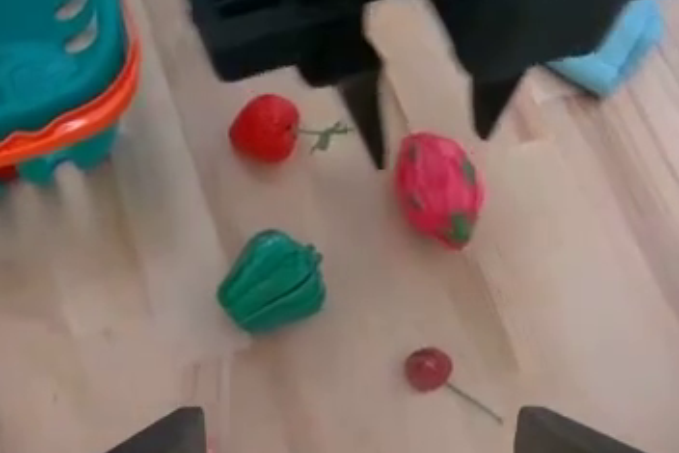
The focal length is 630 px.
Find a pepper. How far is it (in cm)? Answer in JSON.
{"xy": [271, 293], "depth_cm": 31.6}
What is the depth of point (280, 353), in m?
0.34
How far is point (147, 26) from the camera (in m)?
0.40
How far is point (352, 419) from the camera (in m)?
0.34
